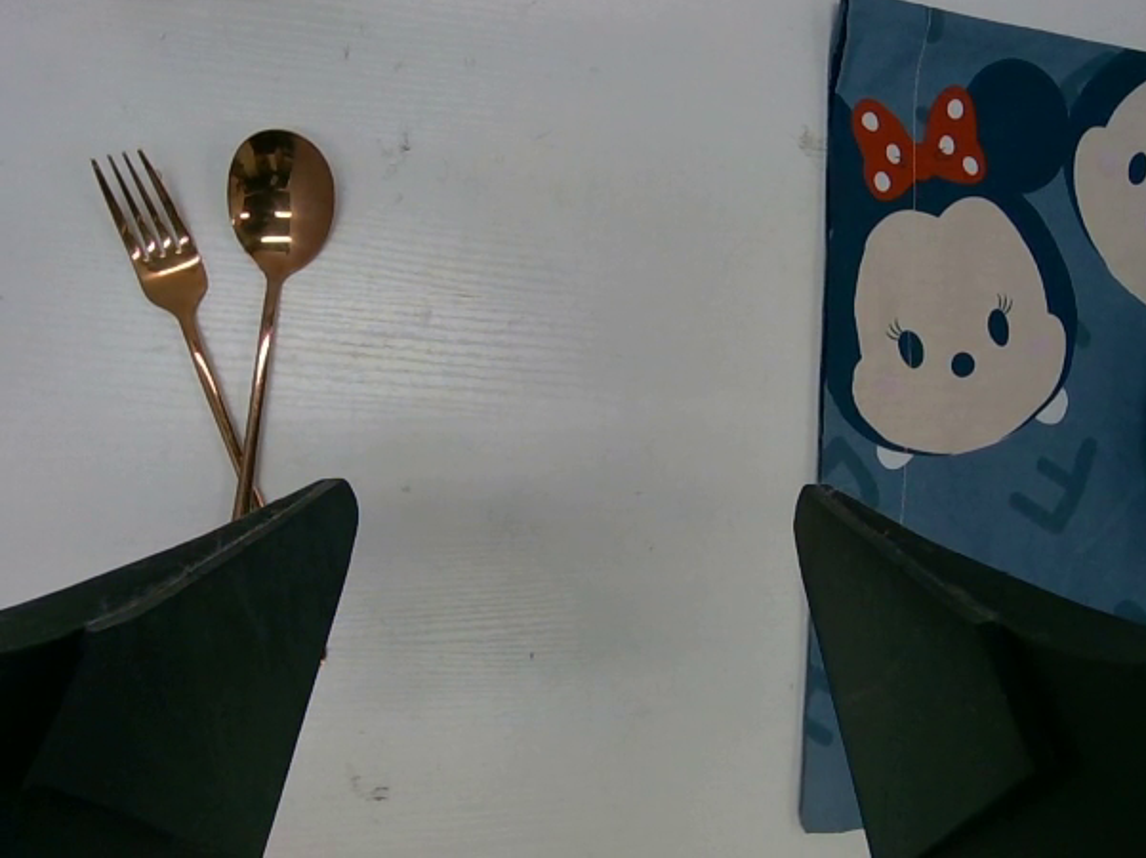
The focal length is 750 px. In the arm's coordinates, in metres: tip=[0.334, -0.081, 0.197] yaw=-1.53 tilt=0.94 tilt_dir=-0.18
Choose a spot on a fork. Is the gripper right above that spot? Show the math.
Fork: at (172, 275)
Spot straight below the gripper: (473, 462)
Gap right in the image ≈ -0.118 m
Gap up in the image ≈ 0.075 m
Image right, in the arm's axes = (cos(yaw), sin(yaw)) = (cos(-1.53), sin(-1.53)) = (0.041, -0.999)
Image up, in the arm's axes = (-sin(yaw), cos(yaw)) = (0.999, 0.041)
Move = gap right × image right + gap up × image up = -0.118 × (0.041, -0.999) + 0.075 × (0.999, 0.041) = (0.070, 0.121) m
Goal = tip + move = (0.334, -0.081) + (0.070, 0.121) = (0.404, 0.040) m
Length of the move = √(0.070² + 0.121²) = 0.140 m
Lined up (within 0.02 m)? 0.140 ≥ 0.02, so no
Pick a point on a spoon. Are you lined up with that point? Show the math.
Spoon: at (281, 182)
Spot straight below the gripper: (473, 462)
Gap right in the image ≈ -0.076 m
Gap up in the image ≈ 0.107 m
Image right, in the arm's axes = (cos(yaw), sin(yaw)) = (cos(-1.53), sin(-1.53)) = (0.041, -0.999)
Image up, in the arm's axes = (-sin(yaw), cos(yaw)) = (0.999, 0.041)
Move = gap right × image right + gap up × image up = -0.076 × (0.041, -0.999) + 0.107 × (0.999, 0.041) = (0.104, 0.080) m
Goal = tip + move = (0.334, -0.081) + (0.104, 0.080) = (0.438, -0.001) m
Length of the move = √(0.104² + 0.080²) = 0.131 m
Lined up (within 0.02 m)? 0.131 ≥ 0.02, so no
